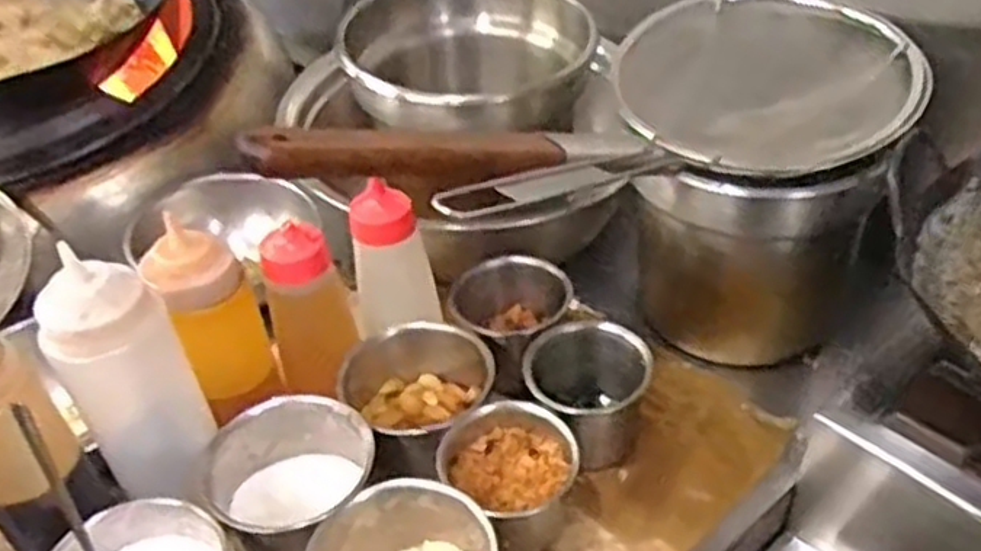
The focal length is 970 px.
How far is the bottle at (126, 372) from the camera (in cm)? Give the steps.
Edges: (57, 252), (199, 494)
Real size ≈ 19.1 cm
Size in the image = sqrt((199 - 57)^2 + (494 - 252)^2) = 281 px
Depth = focal length * real size / size in the image = 970 * 19.1 / 281 = 65.9 cm
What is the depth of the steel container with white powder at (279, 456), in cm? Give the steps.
Edges: (205, 461), (373, 461)
Real size ≈ 12.5 cm
Size in the image = 373 - 205 = 168 px
Depth = focal length * real size / size in the image = 970 * 12.5 / 168 = 72.2 cm
